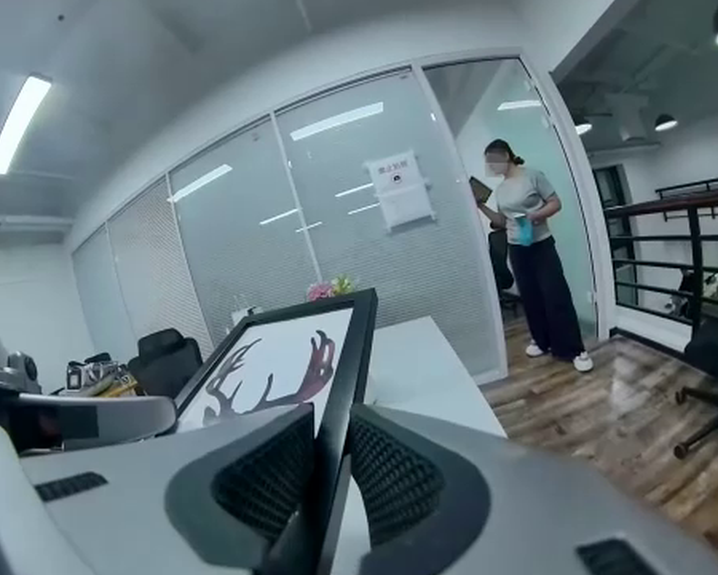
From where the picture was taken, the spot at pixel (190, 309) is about 185.0 cm away.
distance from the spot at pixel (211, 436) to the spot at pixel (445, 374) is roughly 62.8 cm
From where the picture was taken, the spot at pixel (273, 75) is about 153.8 cm away.
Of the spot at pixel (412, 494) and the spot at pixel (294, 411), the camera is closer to the spot at pixel (412, 494).
